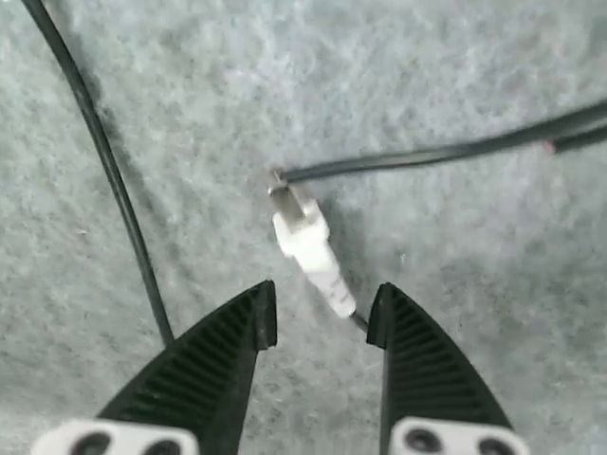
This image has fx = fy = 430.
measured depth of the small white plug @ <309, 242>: 0.129 m
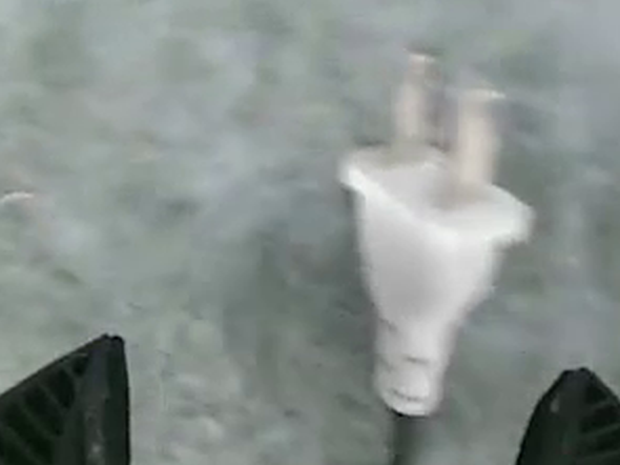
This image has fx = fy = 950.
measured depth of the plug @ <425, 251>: 0.148 m
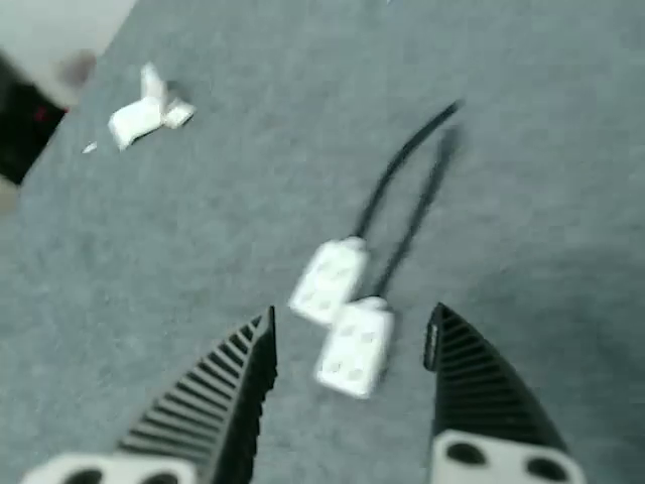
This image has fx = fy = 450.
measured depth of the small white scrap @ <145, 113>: 0.367 m
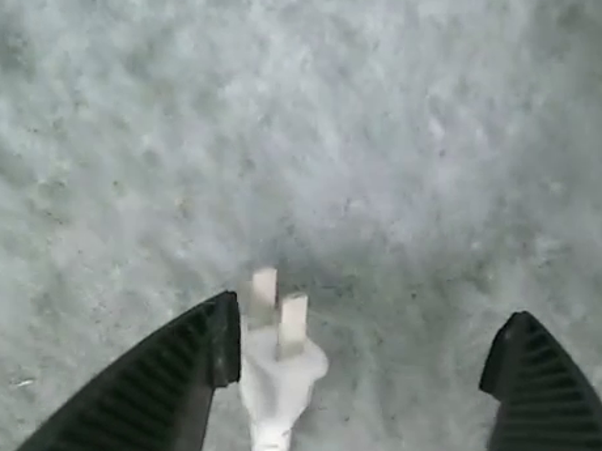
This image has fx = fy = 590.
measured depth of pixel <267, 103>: 0.126 m
